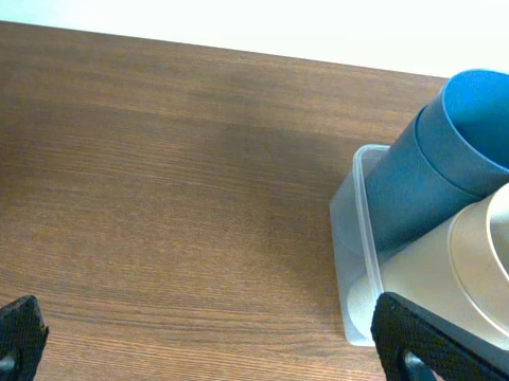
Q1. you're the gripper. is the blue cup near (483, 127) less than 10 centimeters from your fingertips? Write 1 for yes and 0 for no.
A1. 0

